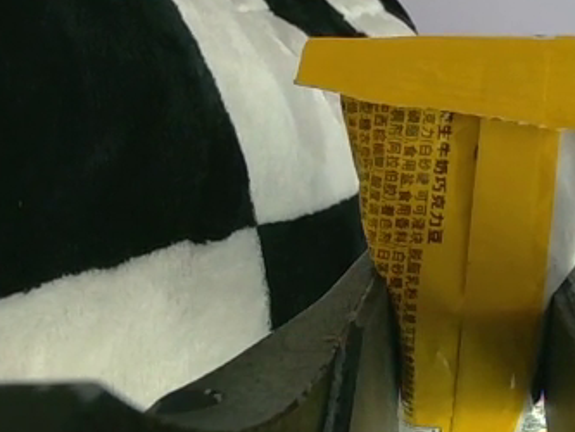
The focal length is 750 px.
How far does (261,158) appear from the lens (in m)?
0.27

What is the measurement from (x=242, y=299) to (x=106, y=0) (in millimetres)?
98

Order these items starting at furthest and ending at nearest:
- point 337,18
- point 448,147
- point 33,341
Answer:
point 337,18, point 33,341, point 448,147

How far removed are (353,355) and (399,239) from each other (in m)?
0.04

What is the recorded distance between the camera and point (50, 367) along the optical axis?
0.20 meters

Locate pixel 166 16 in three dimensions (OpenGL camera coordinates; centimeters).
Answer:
(-3.7, 6.4, -24.8)

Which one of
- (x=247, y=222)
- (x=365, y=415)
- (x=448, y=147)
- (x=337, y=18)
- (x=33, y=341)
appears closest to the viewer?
(x=365, y=415)

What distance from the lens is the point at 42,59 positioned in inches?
7.69

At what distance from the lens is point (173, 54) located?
241mm

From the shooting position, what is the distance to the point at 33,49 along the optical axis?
19.4 centimetres

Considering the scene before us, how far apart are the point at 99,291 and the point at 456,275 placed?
4.39 inches

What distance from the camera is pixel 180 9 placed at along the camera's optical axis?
0.856 feet

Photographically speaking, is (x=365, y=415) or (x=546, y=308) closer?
(x=365, y=415)

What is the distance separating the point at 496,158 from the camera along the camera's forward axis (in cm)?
10.9

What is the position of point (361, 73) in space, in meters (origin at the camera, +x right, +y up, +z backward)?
(0.011, 0.021, -0.110)

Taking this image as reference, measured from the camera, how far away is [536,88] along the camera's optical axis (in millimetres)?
101

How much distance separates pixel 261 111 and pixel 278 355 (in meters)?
0.20

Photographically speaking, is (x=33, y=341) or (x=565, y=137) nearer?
(x=565, y=137)

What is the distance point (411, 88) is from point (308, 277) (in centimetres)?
18.4

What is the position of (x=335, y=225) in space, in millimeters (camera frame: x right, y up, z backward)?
(21, -4, -314)

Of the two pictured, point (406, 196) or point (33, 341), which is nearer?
point (406, 196)

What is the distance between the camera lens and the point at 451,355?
0.12 m

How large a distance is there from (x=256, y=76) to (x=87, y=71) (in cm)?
8.8
